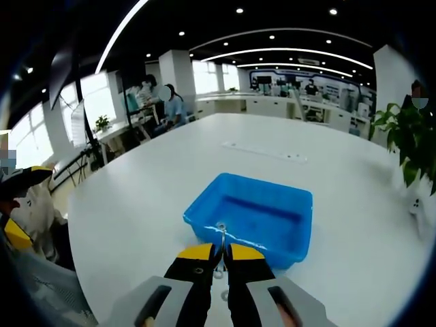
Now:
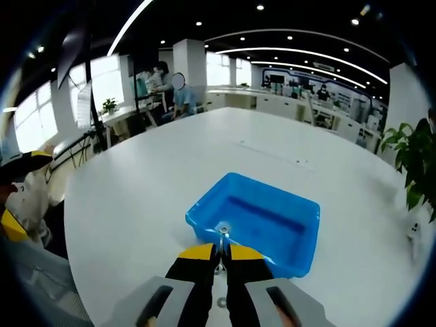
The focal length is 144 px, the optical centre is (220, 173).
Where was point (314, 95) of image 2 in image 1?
[302, 91]
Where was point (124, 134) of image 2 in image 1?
[119, 150]
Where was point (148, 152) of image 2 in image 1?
[144, 163]
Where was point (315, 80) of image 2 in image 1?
[301, 76]
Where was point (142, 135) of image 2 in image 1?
[137, 148]
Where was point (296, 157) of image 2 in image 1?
[287, 152]
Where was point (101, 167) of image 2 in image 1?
[100, 182]
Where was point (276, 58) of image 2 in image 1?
[261, 59]
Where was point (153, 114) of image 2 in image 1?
[146, 128]
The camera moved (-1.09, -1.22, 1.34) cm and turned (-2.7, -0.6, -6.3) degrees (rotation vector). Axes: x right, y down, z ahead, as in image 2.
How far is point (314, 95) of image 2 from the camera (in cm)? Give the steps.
Same point in image 1: (302, 91)
Lens distortion: too large to triangulate
Estimated depth: about 361.1 cm
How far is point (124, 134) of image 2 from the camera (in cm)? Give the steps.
Same point in image 1: (119, 150)
Lens distortion: too large to triangulate
Estimated depth: about 231.6 cm
